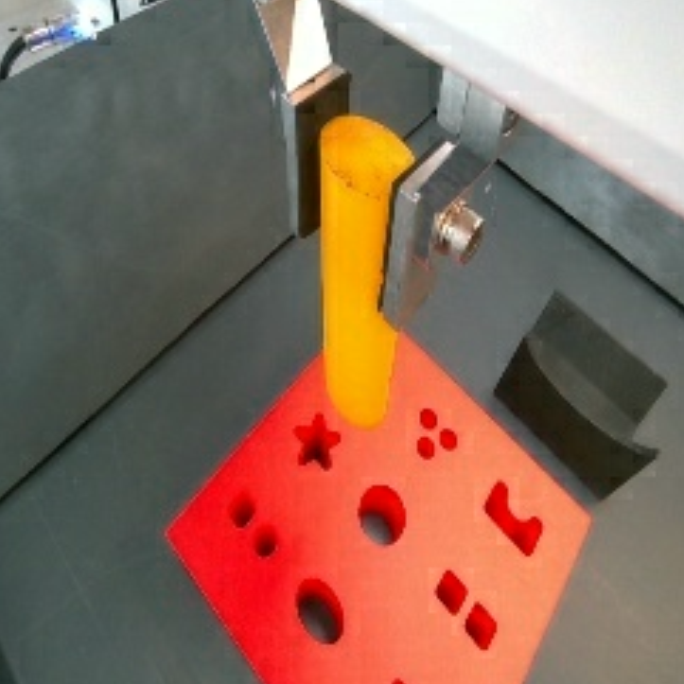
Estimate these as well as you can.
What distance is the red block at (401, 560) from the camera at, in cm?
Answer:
Approximately 32.0 cm.
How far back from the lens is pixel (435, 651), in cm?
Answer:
Approximately 29.6 cm.
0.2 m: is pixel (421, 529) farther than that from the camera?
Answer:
Yep.
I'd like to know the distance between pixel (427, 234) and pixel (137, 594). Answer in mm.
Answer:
Approximately 331 mm.
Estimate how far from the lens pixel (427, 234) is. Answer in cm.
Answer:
Approximately 12.0 cm.
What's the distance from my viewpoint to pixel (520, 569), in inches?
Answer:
Approximately 12.8 in.
